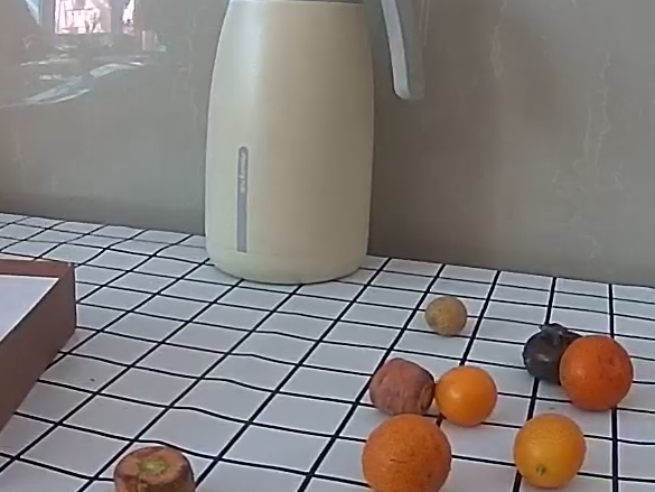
I'm about to grab the small orange seen at (549, 447). How wide is it, in millimetres? Leave out the unit. -> 35
Check which of the small brown fruit seen at (157, 472) and the dark fruit seen at (542, 351) is farther from the camera. -> dark fruit
